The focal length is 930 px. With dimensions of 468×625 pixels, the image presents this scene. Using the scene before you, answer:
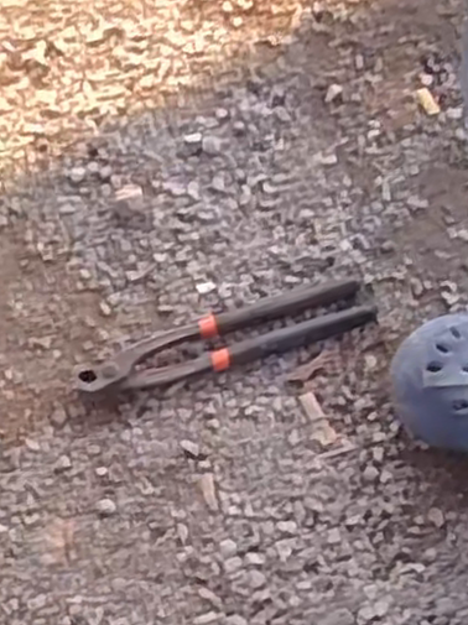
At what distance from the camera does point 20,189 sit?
0.757m

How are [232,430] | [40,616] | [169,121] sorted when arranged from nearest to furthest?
[40,616], [232,430], [169,121]

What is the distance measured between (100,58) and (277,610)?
0.487 metres

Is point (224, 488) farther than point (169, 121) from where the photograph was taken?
No

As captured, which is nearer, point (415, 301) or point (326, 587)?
point (326, 587)

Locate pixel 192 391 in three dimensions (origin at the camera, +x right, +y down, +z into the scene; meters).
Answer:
(-0.031, 0.058, 0.683)

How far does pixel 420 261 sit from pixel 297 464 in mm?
190

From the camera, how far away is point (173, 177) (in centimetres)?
76.3

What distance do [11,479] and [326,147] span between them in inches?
14.47

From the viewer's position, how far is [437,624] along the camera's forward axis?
60.3cm

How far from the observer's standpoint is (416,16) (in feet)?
2.757

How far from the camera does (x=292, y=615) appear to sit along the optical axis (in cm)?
60.6

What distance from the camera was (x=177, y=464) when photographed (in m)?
0.658

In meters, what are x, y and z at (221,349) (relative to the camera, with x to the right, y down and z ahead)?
(-0.010, 0.028, 0.688)

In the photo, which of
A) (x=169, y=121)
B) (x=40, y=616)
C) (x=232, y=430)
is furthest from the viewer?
(x=169, y=121)

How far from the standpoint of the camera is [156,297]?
71.5 cm

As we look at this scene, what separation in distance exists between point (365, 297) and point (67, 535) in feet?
0.921

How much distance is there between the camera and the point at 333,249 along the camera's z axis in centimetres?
73.5

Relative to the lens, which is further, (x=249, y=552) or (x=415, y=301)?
(x=415, y=301)

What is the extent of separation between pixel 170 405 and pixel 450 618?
0.241 m

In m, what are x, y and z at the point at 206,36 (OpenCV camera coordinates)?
(-0.025, -0.237, 0.831)

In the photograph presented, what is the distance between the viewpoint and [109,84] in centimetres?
80.6

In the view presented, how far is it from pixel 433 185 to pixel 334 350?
16.6 centimetres
